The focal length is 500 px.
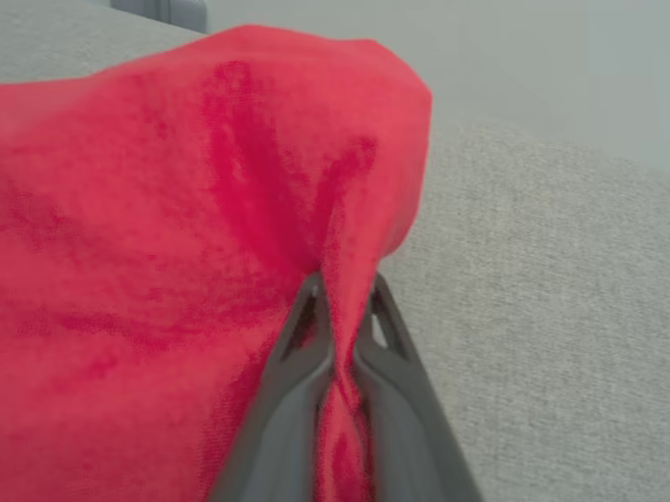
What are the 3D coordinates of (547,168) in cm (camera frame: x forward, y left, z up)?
(26.7, -11.3, 4.3)

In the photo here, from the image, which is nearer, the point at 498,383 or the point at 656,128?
the point at 498,383

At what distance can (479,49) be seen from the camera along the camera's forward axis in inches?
20.69

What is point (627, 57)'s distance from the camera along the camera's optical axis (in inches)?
19.87

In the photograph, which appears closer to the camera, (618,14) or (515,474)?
(515,474)

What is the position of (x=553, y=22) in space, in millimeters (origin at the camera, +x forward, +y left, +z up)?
(492, -214, 224)

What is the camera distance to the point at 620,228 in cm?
25.0

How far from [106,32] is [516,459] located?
264 mm

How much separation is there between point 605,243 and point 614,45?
36.0cm

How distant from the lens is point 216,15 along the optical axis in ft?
1.80

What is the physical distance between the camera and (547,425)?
0.17 meters

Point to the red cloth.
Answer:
(31, 289)

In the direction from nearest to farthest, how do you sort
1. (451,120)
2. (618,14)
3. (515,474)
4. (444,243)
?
1. (515,474)
2. (444,243)
3. (451,120)
4. (618,14)

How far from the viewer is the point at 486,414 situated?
0.17 metres

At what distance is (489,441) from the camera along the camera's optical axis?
162mm

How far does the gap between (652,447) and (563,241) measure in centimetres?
9.2

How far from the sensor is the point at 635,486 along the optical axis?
0.17 meters

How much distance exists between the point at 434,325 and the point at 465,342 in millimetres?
12
